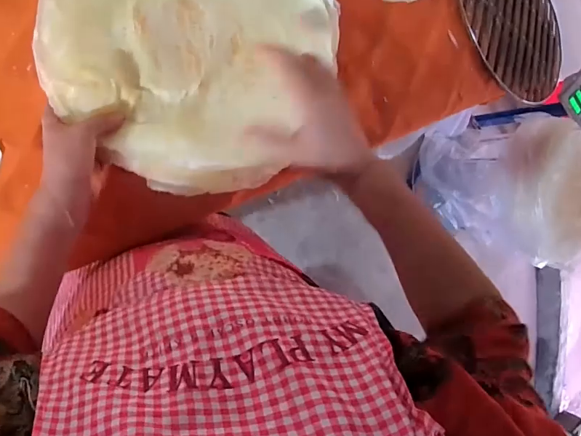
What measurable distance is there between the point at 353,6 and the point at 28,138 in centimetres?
51.4

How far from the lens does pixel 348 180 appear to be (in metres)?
0.43

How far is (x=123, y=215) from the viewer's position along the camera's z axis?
48.4 cm

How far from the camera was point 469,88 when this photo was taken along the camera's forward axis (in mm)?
773

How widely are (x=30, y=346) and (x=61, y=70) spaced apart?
283mm

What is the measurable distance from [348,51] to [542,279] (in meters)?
2.14

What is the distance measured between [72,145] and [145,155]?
85mm

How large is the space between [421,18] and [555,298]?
2.07 meters

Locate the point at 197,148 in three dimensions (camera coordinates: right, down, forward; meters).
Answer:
(-0.096, -0.073, 0.455)

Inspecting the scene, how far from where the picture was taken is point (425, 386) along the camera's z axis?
0.837 ft

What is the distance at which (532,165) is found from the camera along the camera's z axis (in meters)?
1.11

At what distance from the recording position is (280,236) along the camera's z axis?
1466 mm

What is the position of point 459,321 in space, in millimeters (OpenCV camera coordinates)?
(169, 97, 407)

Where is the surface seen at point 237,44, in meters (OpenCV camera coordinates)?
(-0.059, -0.216, 0.528)

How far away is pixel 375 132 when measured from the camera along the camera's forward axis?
68.3 cm

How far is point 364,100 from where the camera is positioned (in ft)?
2.18

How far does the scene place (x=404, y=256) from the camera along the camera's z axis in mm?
441
